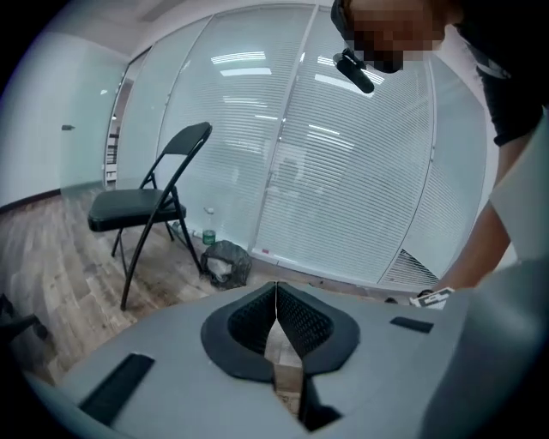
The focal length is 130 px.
Please identify which of the point at column 325, row 127 and the point at column 194, row 137 is nearest the camera. Reply in plain English.
The point at column 194, row 137.
Please identify which of the point at column 211, row 266 and the point at column 235, row 169 is nearest the camera. Reply in plain English.
The point at column 211, row 266.
Between the point at column 211, row 266 and the point at column 235, row 169, what's the distance (cm)? Reply in plain English.
~62.1 cm
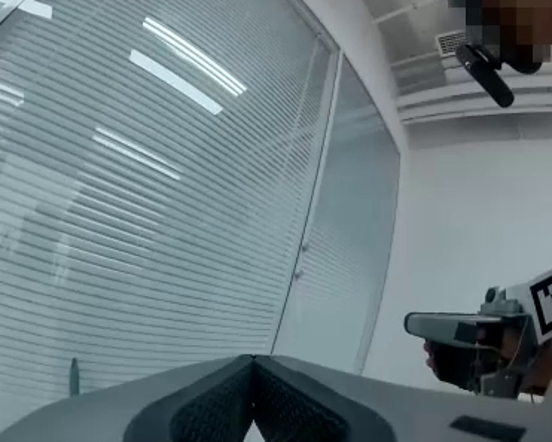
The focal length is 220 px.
Please identify which of the point at column 198, row 295 and the point at column 371, row 204 is nearest the camera. Reply in plain English.
The point at column 198, row 295.
Please identify which of the point at column 337, row 262 and the point at column 415, row 282 is nearest the camera. Reply in plain English.
The point at column 337, row 262.
Between the point at column 339, row 192 and the point at column 198, row 295, what's the distance (cm)? Reply in plain English.
~81.6 cm
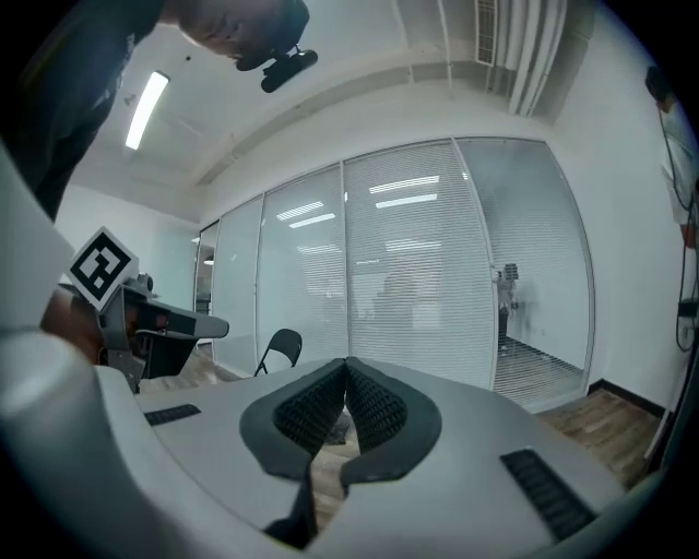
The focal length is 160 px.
Please identify which of the point at column 462, row 219 and the point at column 310, row 248 is nearest the camera. Reply in plain English.
The point at column 462, row 219.
Please identify which of the point at column 336, row 155 and the point at column 400, row 276 is nearest the camera. Reply in plain English.
The point at column 400, row 276.
Between the point at column 400, row 276 and the point at column 330, row 215, what's the distance (cm)? Reply in plain English.
~83.8 cm
